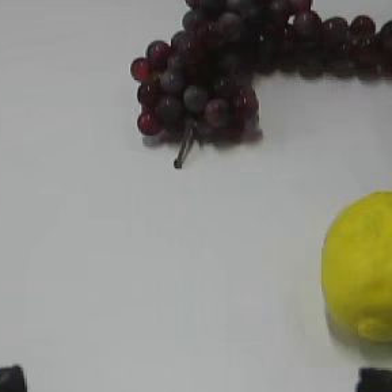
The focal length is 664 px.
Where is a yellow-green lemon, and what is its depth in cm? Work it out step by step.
Pixel: (383, 266)
Opposite edges: (380, 191), (380, 345)
Size in pixels = 345 - 191 = 154 px
Actual size ≈ 8.1 cm
Depth = focal length * actual size / size in pixels = 664 * 8.1 / 154 = 34.9 cm
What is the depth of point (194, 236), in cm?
41.7
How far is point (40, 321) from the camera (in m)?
0.386
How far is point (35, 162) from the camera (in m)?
0.460
